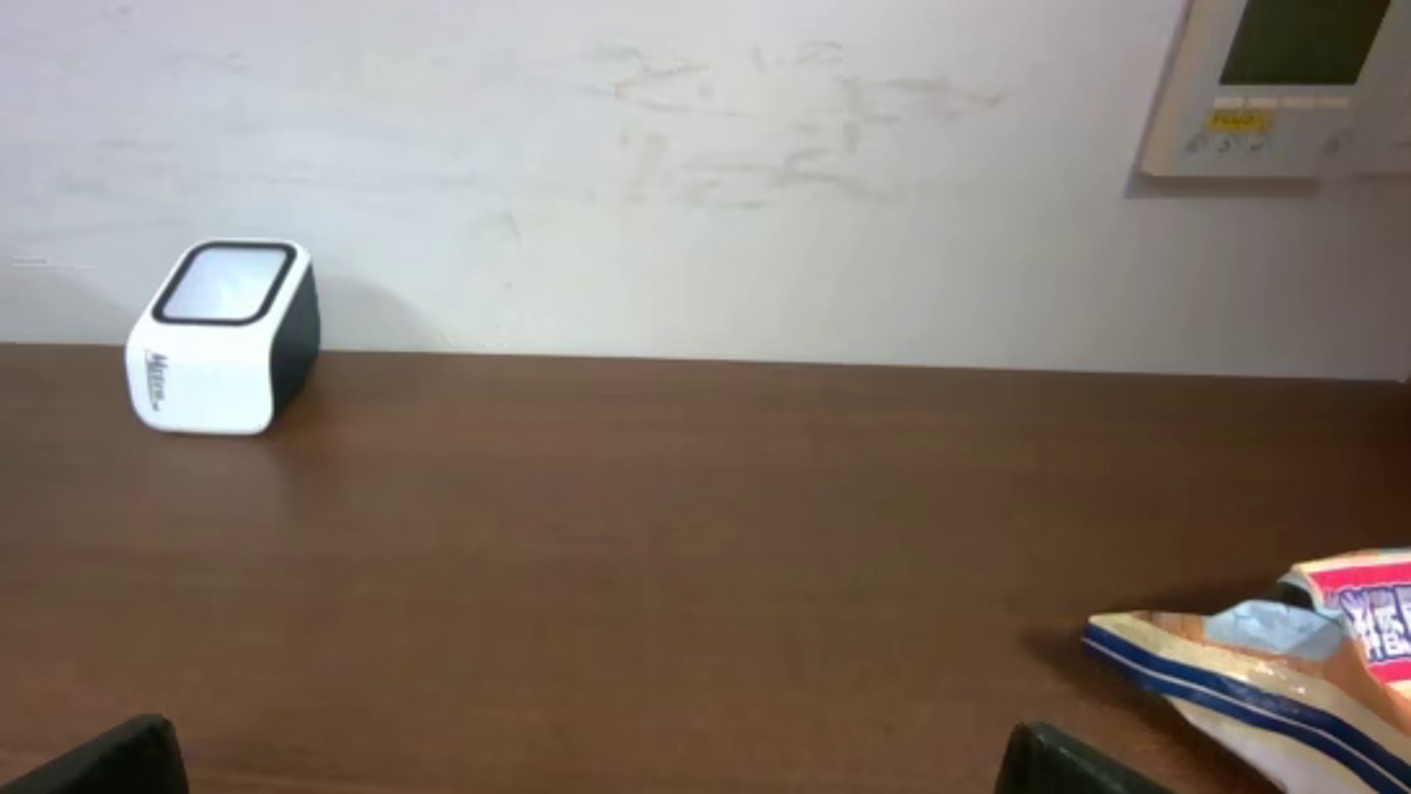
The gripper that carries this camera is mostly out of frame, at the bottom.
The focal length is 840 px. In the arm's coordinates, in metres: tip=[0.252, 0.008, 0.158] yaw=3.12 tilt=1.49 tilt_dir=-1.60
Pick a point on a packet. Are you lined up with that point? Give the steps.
Packet: at (1285, 673)
Where the gripper would land, going straight down: below the picture
Offset right in the picture ~ 0.245 m
Offset up in the picture ~ 0.153 m
Picture right, in the arm's axes = (cos(yaw), sin(yaw)) = (cos(3.12), sin(3.12)) = (-1.000, 0.022)
Picture up, in the arm's axes = (-sin(yaw), cos(yaw)) = (-0.022, -1.000)
Move = offset right * picture right + offset up * picture up = 0.245 * (-1.000, 0.022) + 0.153 * (-0.022, -1.000) = (-0.248, -0.148) m
Target = tip + move = (0.252, 0.008) + (-0.248, -0.148) = (0.004, -0.140) m
Distance to move = sqrt((-0.248)**2 + (-0.148)**2) = 0.289 m
Lined up (within 0.02 m)? 0.289 >= 0.02, so no
